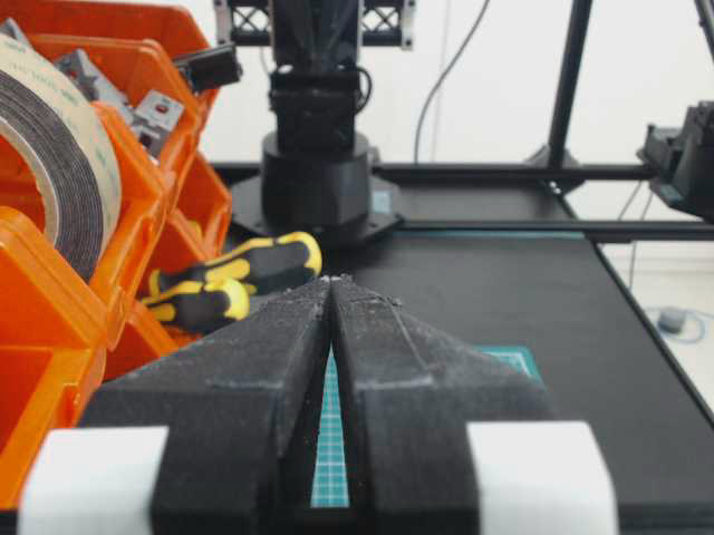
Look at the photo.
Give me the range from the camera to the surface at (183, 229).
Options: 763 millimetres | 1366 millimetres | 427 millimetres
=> 427 millimetres
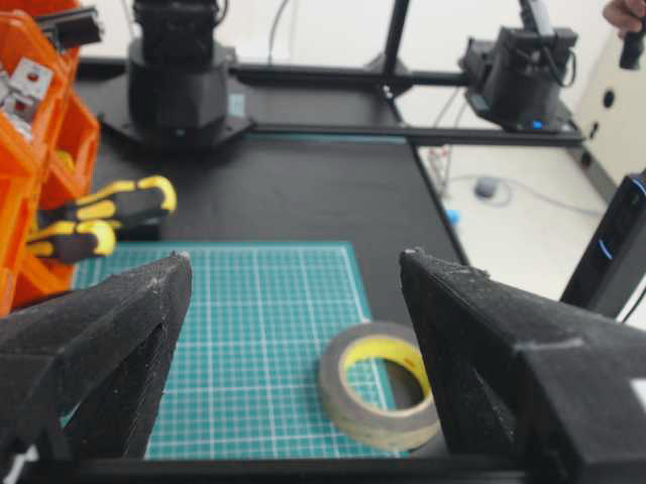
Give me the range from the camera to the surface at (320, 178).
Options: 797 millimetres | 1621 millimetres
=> 797 millimetres
